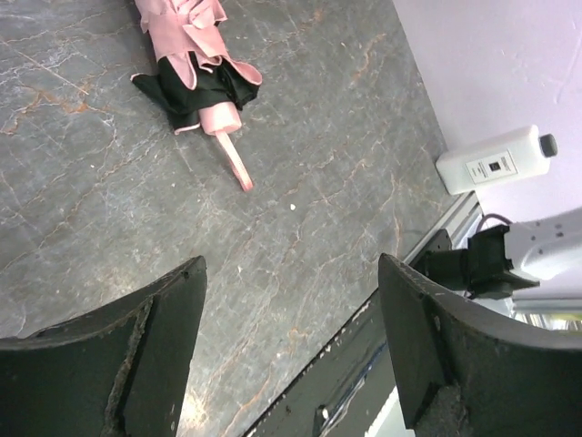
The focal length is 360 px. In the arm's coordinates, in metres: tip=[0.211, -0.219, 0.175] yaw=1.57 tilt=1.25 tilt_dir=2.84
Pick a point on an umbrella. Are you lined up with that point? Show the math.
Umbrella: pixel (201, 86)
Spot straight below the gripper: (147, 290)
Offset right in the image ≈ 0.006 m
Offset up in the image ≈ 0.154 m
Image right, in the arm's axes = (cos(yaw), sin(yaw)) = (cos(1.57), sin(1.57)) = (0.001, 1.000)
Image up, in the arm's axes = (-sin(yaw), cos(yaw)) = (-1.000, 0.001)
Move = offset right × image right + offset up × image up = 0.006 × (0.001, 1.000) + 0.154 × (-1.000, 0.001) = (-0.154, 0.006) m
Target = tip + move = (0.211, -0.219) + (-0.154, 0.006) = (0.057, -0.213) m
Length of the move = √((-0.154)² + 0.006²) = 0.154 m
Lined up (within 0.02 m)? 0.154 ≥ 0.02, so no
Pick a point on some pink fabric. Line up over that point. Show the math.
Pink fabric: pixel (180, 26)
Spot straight below the gripper: (147, 290)
Offset right in the image ≈ -0.016 m (as if seen from straight overhead; perspective puts the point's pixel right of the landing spot)
Offset up in the image ≈ 0.198 m
Image right, in the arm's axes = (cos(yaw), sin(yaw)) = (cos(1.57), sin(1.57)) = (0.001, 1.000)
Image up, in the arm's axes = (-sin(yaw), cos(yaw)) = (-1.000, 0.001)
Move = offset right × image right + offset up × image up = -0.016 × (0.001, 1.000) + 0.198 × (-1.000, 0.001) = (-0.198, -0.016) m
Target = tip + move = (0.211, -0.219) + (-0.198, -0.016) = (0.013, -0.235) m
Length of the move = √((-0.198)² + (-0.016)²) = 0.199 m
Lined up before the move (within 0.02 m)? 0.199 ≥ 0.02, so no
